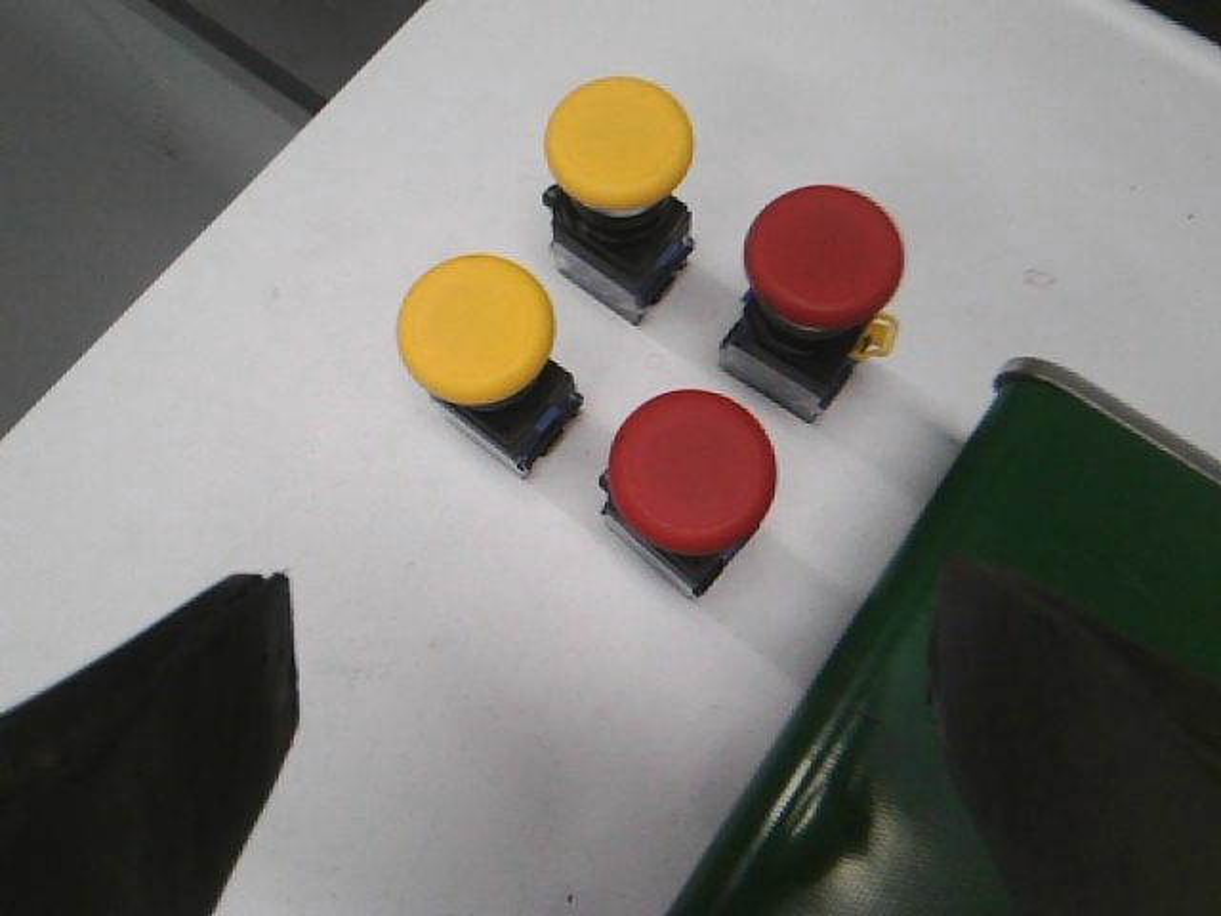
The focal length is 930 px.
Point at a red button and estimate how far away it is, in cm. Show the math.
Location: (693, 458)
Opposite edges: (609, 458), (773, 485)
Size in the image = sqrt((773 - 609)^2 + (485 - 458)^2) = 166 px
Real size ≈ 3.7 cm
Depth = focal length * real size / size in the image = 930 * 3.7 / 166 = 20.7 cm
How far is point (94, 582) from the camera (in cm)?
28.0
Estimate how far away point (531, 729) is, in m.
0.264
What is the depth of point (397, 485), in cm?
28.8
